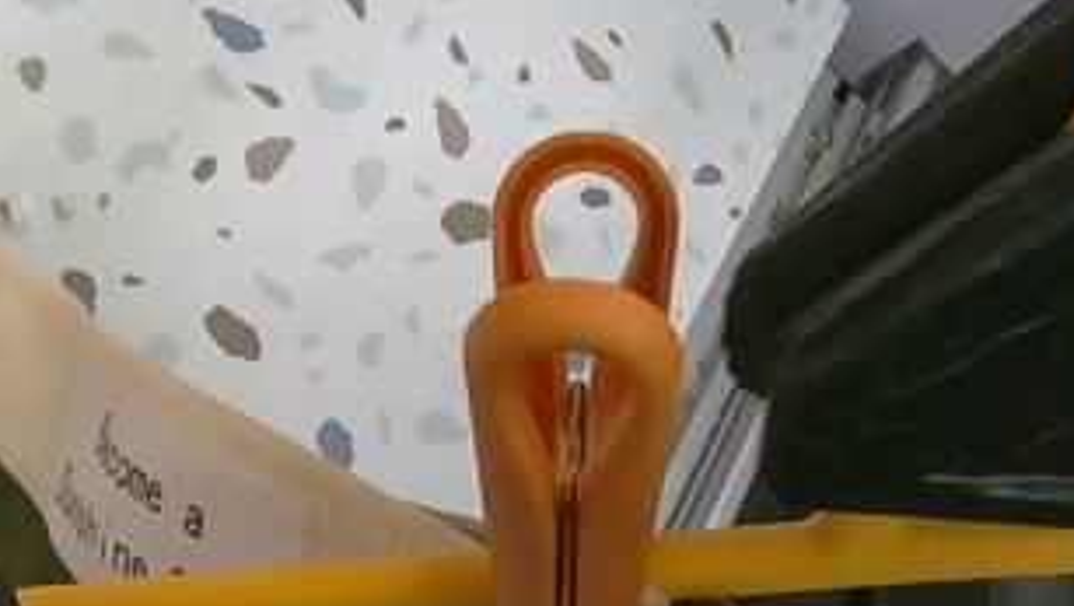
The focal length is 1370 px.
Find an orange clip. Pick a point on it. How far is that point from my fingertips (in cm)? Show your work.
Where the fingertips would meet: at (331, 598), depth: about 14.8 cm
Orange clip: at (575, 450), depth: about 11.5 cm
Forward = object depth - fingertip depth = 11.5 - 14.8 = -3.3 cm
Right of the fingertips: about 2.2 cm
Down from the fingertips: about -1.8 cm
Straight-line distance = sqrt(forward^2 + right^2 + down^2) = sqrt((-3.3)^2 + 2.2^2 + (-1.8)^2) = 4.4 cm
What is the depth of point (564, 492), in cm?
11.6
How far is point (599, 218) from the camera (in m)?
0.50
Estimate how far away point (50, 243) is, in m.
0.40
